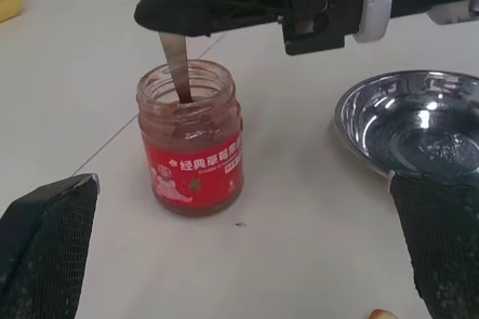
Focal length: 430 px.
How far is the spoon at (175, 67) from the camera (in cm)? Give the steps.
True span ≈ 3.6 cm
Edges: (172, 34), (180, 102)
Span in the image = √((180 - 172)² + (102 - 34)²) = 68 px
Distance from the camera = focal length × true span / span in the image = 430 × 3.6 / 68 = 22.8 cm
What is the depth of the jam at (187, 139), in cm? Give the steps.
True span ≈ 5.3 cm
Edges: (144, 146), (240, 131)
Span in the image = √((240 - 144)² + (146 - 131)²) = 97 px
Distance from the camera = focal length × true span / span in the image = 430 × 5.3 / 97 = 23.5 cm
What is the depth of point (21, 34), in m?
0.523
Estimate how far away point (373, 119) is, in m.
0.304
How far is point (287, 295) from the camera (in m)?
0.216
